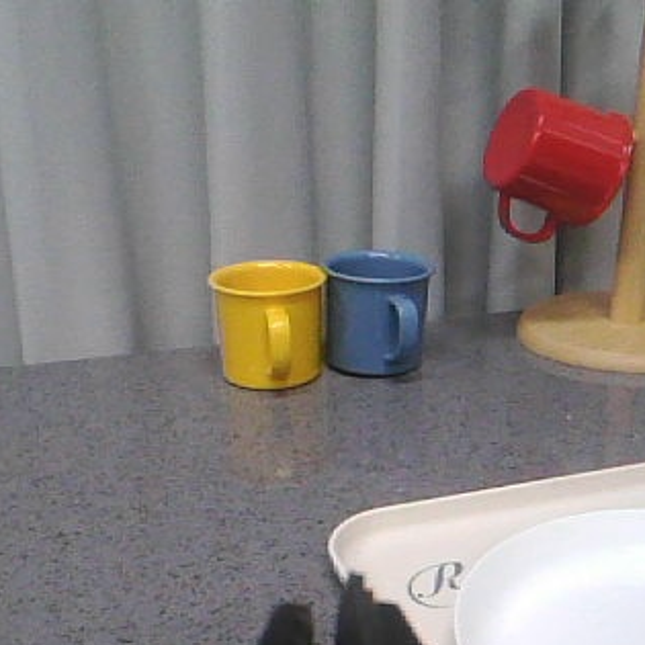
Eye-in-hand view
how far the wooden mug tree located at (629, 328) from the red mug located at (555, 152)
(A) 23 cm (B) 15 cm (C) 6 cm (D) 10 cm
(B)
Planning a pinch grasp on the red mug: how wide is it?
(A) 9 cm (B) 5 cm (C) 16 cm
(A)
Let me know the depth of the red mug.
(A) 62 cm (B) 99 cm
(A)
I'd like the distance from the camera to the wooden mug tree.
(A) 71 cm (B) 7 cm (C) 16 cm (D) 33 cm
(A)
